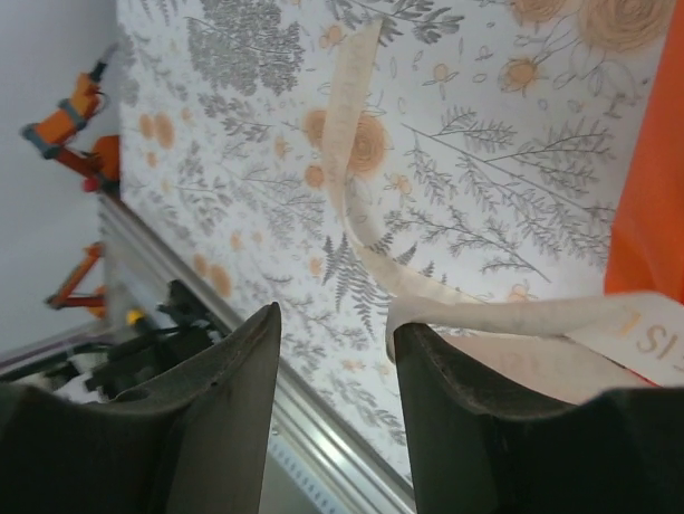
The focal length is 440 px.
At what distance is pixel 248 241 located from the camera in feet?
1.482

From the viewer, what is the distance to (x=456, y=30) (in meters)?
0.256

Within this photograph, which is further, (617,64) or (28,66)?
(28,66)

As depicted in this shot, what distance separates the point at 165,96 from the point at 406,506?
48.6 centimetres

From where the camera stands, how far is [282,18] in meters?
0.337

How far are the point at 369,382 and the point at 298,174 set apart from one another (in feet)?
0.636

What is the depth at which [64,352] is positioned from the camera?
0.732 meters

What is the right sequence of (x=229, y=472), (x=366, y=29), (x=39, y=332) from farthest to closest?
(x=39, y=332) > (x=366, y=29) > (x=229, y=472)

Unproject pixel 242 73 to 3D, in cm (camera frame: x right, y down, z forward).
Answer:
(-8.7, -16.1, 38.4)

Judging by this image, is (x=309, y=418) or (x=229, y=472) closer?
(x=229, y=472)

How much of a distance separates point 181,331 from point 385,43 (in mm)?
418

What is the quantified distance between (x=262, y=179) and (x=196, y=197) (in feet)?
0.400

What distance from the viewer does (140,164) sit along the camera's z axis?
0.560 metres

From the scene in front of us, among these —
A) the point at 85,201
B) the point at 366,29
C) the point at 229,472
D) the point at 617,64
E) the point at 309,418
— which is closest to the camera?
the point at 229,472

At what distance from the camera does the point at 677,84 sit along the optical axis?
6.02 inches

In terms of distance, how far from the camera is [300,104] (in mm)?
351

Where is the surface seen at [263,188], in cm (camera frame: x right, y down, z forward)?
(-7.3, -6.4, 41.0)

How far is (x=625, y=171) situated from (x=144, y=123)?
19.65 inches

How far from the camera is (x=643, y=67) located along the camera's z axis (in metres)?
0.205

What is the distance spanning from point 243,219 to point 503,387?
0.393 m

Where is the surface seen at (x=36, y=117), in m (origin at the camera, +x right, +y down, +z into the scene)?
(-0.388, -0.176, 0.551)

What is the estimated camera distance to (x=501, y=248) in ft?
0.906

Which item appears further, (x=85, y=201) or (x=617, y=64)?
(x=85, y=201)
